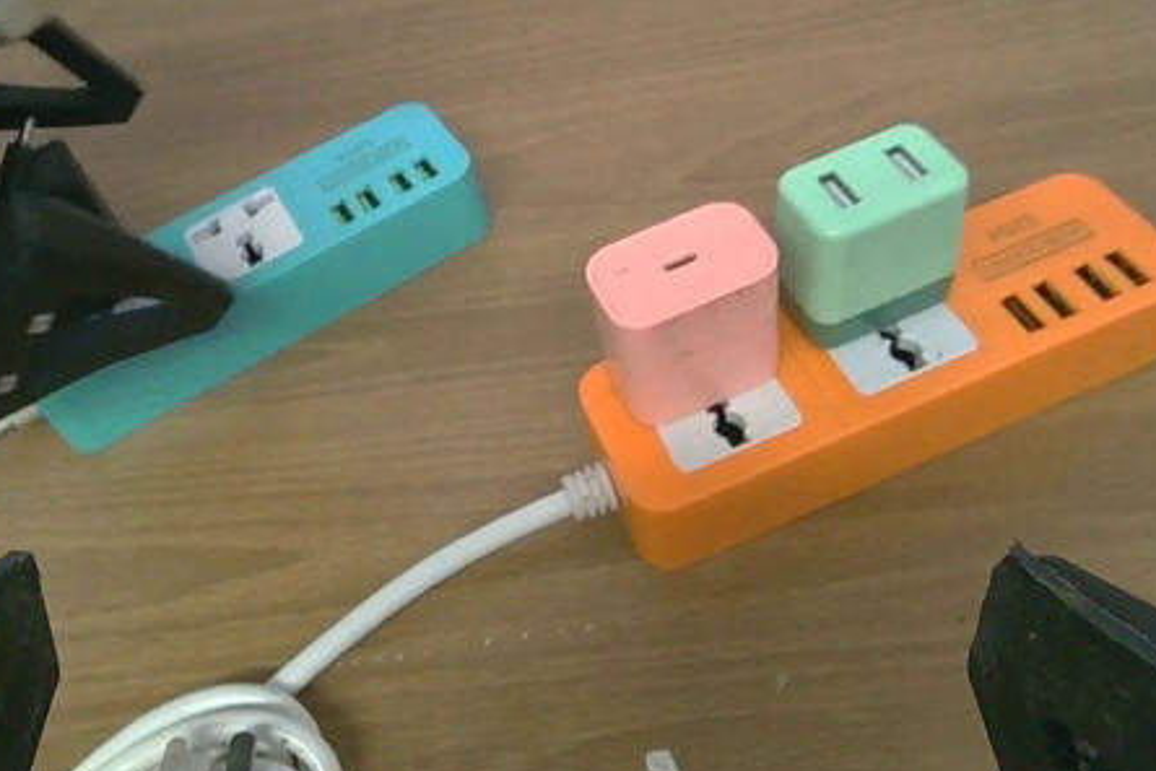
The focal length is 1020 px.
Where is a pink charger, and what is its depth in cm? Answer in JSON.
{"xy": [689, 286], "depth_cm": 23.1}
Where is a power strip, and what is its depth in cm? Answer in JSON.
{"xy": [370, 208], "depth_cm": 33.3}
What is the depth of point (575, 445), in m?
0.29
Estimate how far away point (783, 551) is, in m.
0.26
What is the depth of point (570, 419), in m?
0.30
